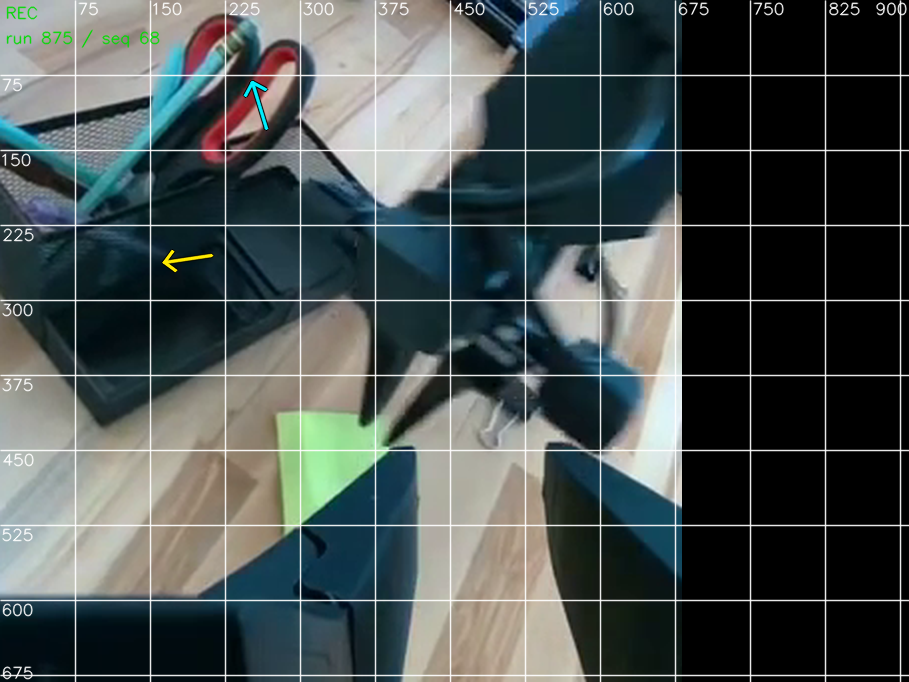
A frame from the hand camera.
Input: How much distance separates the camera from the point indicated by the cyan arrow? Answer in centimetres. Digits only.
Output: 29.2
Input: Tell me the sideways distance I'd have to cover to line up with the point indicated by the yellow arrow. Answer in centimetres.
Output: left 15.3
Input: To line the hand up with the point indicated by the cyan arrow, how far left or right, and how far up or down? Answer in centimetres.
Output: left 9.0, then up 7.6
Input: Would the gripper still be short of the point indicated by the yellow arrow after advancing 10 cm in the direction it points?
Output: Yes
